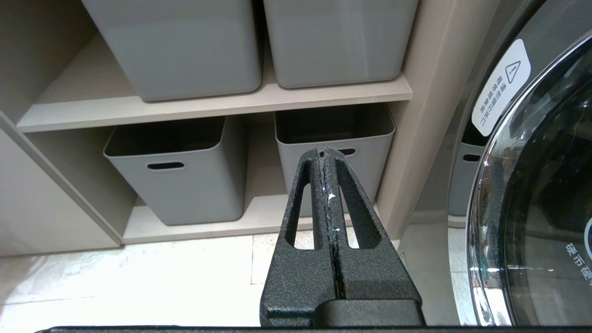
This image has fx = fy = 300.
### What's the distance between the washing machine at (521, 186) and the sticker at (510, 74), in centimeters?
About 12.4 centimeters.

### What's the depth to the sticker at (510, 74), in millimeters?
About 291 millimeters.

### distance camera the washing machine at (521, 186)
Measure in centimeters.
About 32.7 centimeters.

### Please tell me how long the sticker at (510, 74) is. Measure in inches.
About 3.7 inches.

